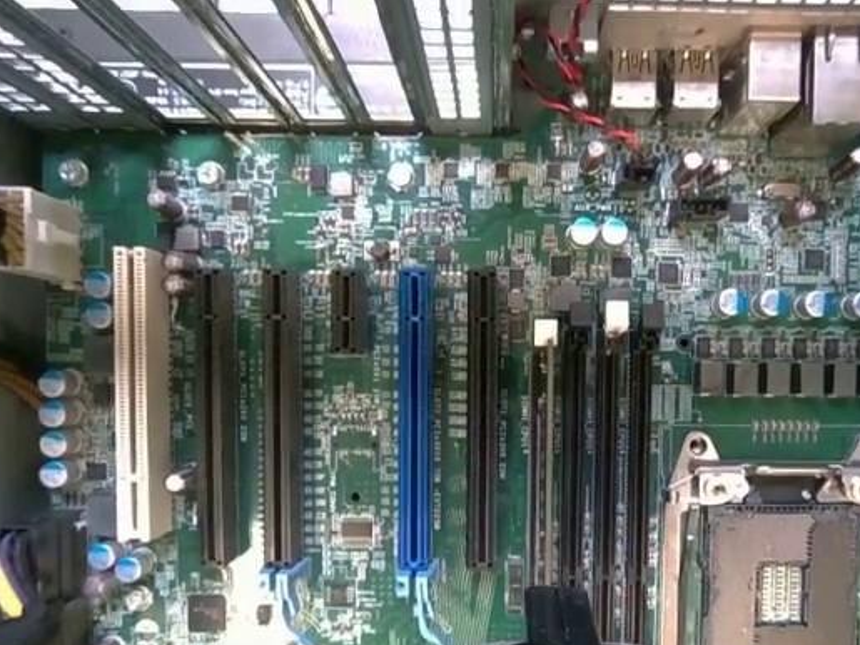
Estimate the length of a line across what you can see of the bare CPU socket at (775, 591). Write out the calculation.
True span ≈ 4.8 cm
Endpoints: (709, 591), (856, 593)
Span in pixels = √((856 - 709)² + (593 - 591)²) = 147 px
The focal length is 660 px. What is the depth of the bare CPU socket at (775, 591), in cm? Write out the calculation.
Depth = focal length · true span / span in pixels = 660 · 4.8 / 147 = 21.6 cm
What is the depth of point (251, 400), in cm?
20.4
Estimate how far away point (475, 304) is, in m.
0.200
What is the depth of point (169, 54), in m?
0.154
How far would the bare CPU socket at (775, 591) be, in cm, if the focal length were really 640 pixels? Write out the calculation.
Depth = focal length · true span / span in pixels = 640 · 4.8 / 147 = 20.9 cm
